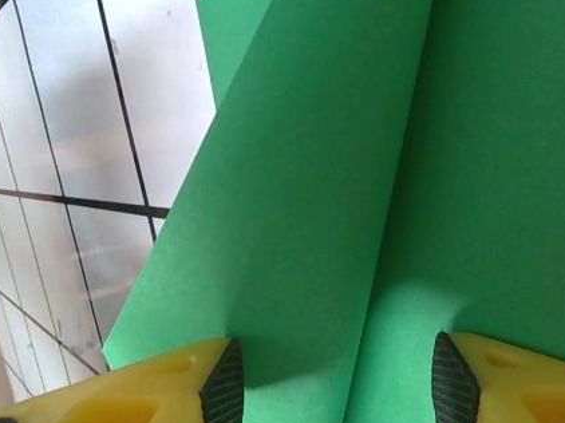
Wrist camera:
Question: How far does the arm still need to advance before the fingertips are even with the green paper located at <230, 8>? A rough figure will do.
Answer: 5 cm.

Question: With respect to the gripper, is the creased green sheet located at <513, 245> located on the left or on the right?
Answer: That's right.

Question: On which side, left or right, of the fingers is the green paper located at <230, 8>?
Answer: Hmm, left.

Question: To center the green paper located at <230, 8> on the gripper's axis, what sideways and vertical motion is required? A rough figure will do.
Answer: Shift 2 cm to the left and 5 cm up.

